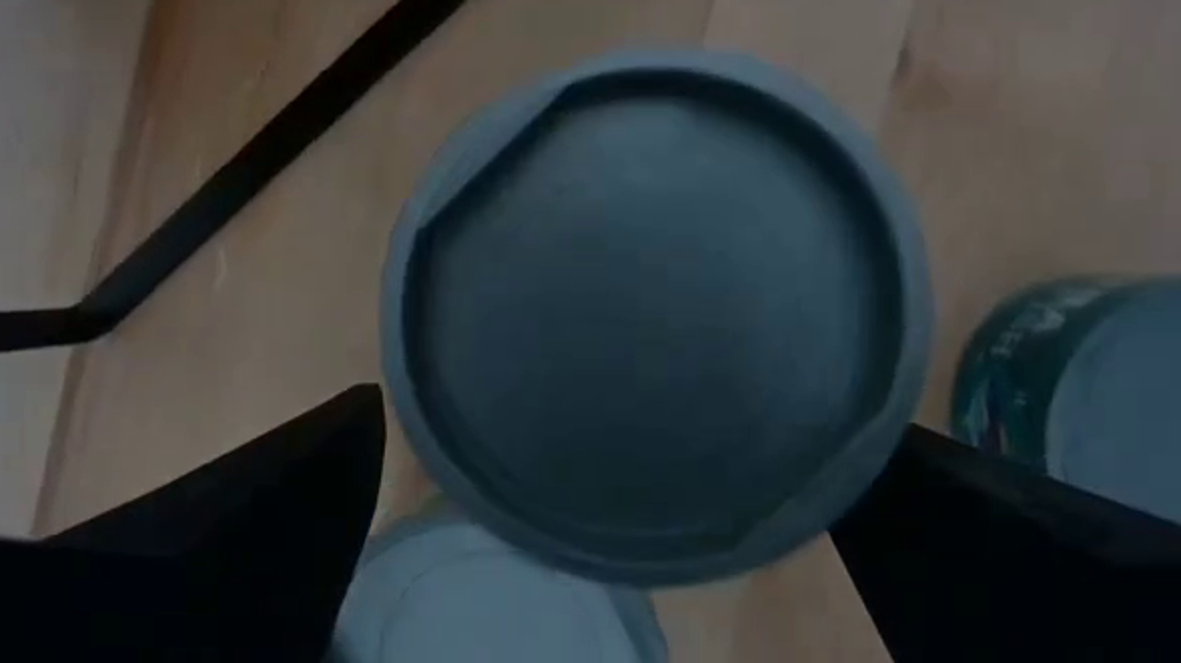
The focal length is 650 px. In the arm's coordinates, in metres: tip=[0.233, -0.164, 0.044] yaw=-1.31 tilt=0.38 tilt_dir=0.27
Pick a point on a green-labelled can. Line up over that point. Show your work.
Green-labelled can: pixel (1067, 385)
Going straight down, the gripper lands at: (604, 421)
Error right in the image ≈ 0.093 m
Error up in the image ≈ 0.003 m
Image right, in the arm's axes = (cos(yaw), sin(yaw)) = (cos(-1.31), sin(-1.31)) = (0.258, -0.966)
Image up, in the arm's axes = (-sin(yaw), cos(yaw)) = (0.966, 0.258)
Move = error right × image right + error up × image up = 0.093 × (0.258, -0.966) + 0.003 × (0.966, 0.258) = (0.027, -0.089) m
Target = tip + move = (0.233, -0.164) + (0.027, -0.089) = (0.260, -0.253) m
Length of the move = √(0.027² + (-0.089)²) = 0.093 m
Already lined up (within 0.02 m)? 0.093 ≥ 0.02, so no
